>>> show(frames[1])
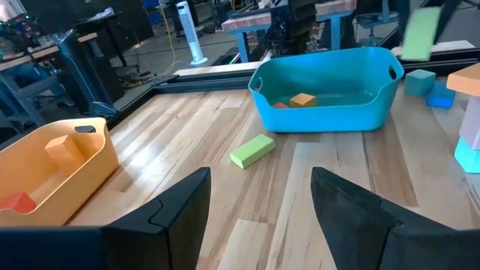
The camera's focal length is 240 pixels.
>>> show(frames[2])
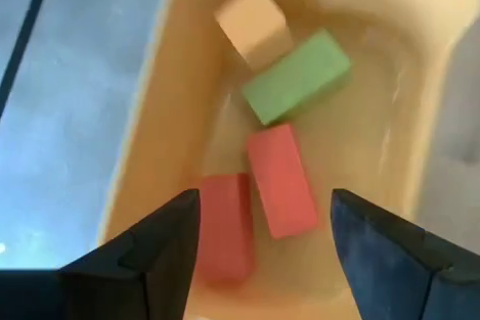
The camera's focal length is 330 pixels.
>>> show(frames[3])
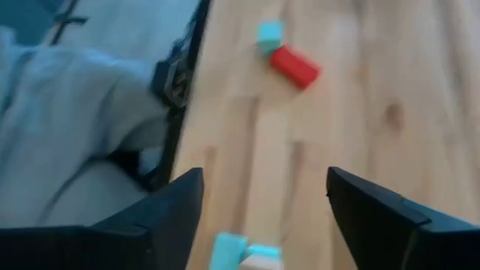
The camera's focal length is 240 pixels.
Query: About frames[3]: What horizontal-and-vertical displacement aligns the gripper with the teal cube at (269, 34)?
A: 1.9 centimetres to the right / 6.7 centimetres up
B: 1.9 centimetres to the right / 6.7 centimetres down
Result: A
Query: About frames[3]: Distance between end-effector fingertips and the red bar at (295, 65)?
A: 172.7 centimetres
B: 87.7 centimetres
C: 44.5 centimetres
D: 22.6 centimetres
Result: D
